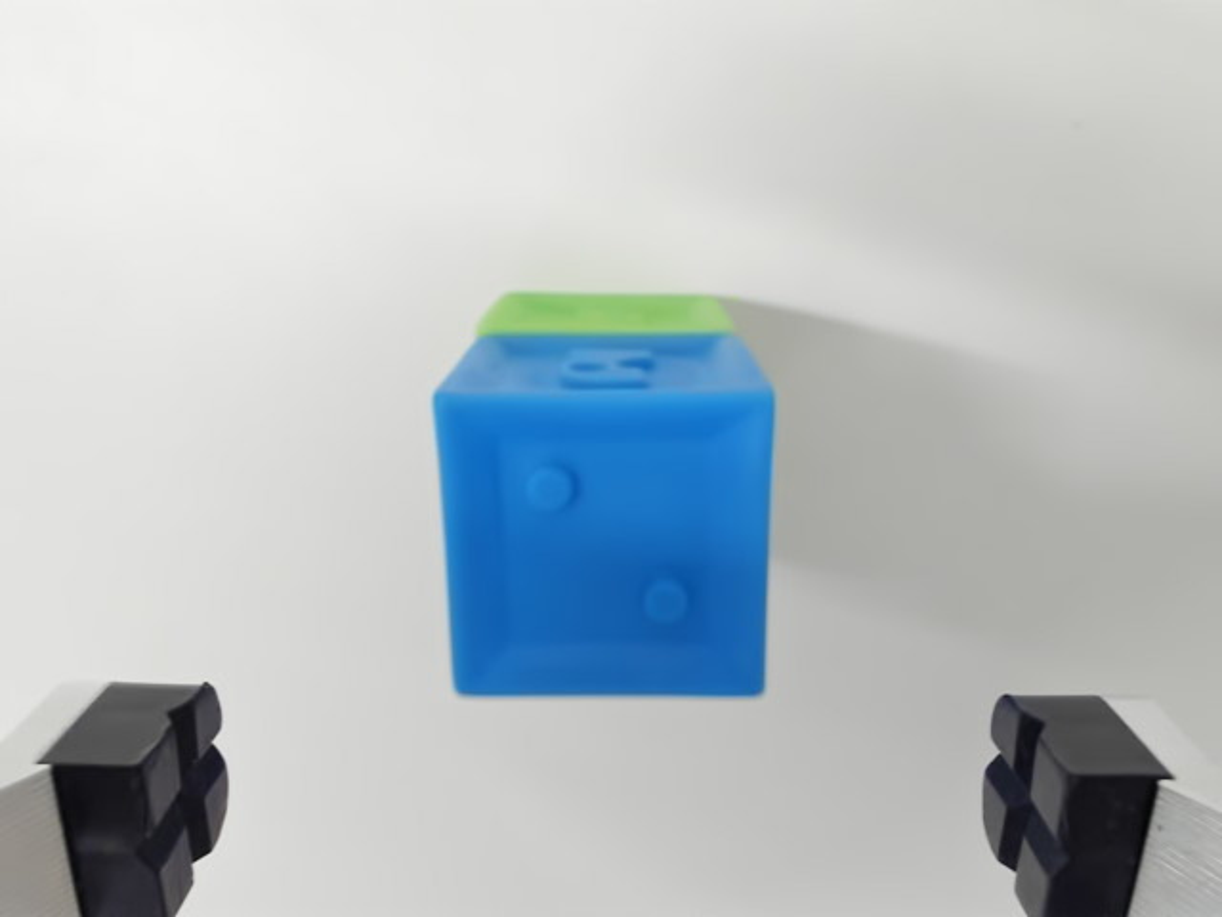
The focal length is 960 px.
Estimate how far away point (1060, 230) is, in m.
0.237
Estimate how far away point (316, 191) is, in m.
0.235
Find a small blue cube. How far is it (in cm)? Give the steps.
Pixel: (608, 457)
Edge pixels: (445, 514), (768, 514)
Size in the image = 768 − 445 = 323 px
True size ≈ 5.1 cm
Depth = focal length × true size ÷ size in the image = 960 × 5.1 ÷ 323 = 15.2 cm
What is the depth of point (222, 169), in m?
0.234
